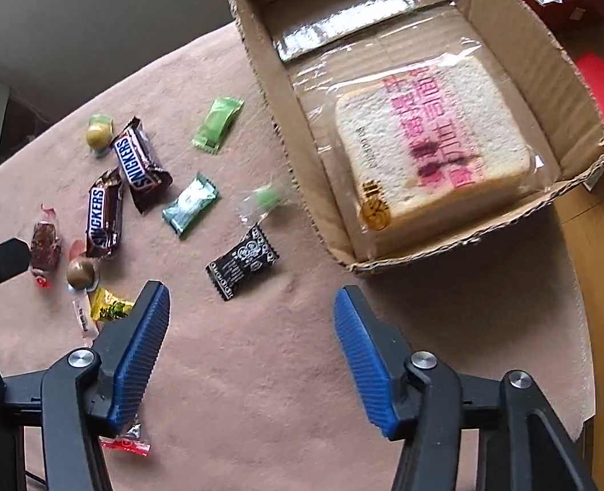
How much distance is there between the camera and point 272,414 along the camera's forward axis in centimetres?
21.3

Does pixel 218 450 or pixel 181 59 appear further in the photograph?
pixel 181 59

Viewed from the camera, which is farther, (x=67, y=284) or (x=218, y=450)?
(x=67, y=284)

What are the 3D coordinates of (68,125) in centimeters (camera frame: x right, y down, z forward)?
(-26.1, -13.0, 31.5)

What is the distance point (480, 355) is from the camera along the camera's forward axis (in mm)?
188

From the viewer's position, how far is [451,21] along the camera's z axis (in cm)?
21.8

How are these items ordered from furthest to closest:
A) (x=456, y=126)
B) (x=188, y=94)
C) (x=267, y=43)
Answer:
1. (x=188, y=94)
2. (x=267, y=43)
3. (x=456, y=126)

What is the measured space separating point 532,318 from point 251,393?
185 mm

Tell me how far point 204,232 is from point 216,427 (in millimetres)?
144

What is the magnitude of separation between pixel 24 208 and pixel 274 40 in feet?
1.100

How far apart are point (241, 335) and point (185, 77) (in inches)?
8.92

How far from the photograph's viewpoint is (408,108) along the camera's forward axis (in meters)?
0.174

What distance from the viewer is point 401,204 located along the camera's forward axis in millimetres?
178

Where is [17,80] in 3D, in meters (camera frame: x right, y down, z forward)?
(-0.725, -0.412, 0.610)

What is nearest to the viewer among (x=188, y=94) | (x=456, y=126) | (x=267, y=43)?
(x=456, y=126)

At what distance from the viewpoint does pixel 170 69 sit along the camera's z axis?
0.285 m

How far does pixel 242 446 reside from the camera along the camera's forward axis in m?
0.214

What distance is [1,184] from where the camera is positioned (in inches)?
13.33

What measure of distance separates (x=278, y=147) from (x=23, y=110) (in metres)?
0.915

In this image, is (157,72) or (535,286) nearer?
(535,286)

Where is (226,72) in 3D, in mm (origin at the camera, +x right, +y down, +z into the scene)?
(-62, -147, 269)

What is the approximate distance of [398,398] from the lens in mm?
73

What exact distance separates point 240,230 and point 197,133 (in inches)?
3.65
